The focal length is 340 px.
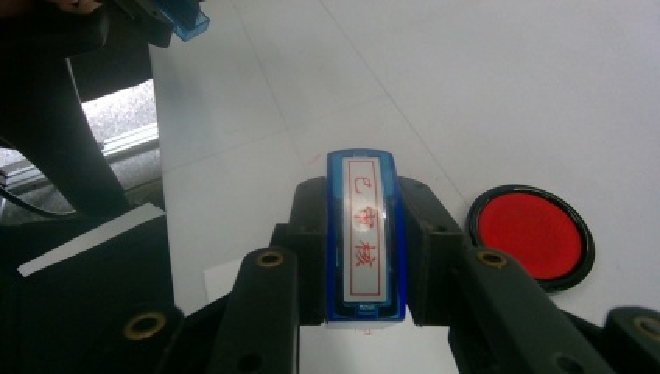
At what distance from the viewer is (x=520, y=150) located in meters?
0.246

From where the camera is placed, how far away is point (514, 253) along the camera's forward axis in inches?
7.58

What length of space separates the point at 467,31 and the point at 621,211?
0.209 meters

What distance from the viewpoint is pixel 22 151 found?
0.359 meters

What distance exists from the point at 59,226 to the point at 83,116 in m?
0.130

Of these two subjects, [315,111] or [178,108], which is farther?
[178,108]

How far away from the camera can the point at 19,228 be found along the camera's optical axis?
0.992ft

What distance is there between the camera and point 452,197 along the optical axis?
0.758 ft

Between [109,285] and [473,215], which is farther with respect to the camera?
[109,285]

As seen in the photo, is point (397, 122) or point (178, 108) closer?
point (397, 122)

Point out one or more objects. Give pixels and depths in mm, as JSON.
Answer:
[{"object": "blue stamp", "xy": [363, 234], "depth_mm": 87}]

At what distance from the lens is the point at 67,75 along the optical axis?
1.045 feet

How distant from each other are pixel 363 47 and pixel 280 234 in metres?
0.295

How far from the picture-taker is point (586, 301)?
186 millimetres

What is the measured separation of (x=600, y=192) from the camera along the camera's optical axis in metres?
0.221

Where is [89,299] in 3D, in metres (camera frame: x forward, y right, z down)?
(0.232, -0.166, 0.078)

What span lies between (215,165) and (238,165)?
20mm

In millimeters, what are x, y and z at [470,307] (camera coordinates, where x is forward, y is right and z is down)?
(64, 27, 23)
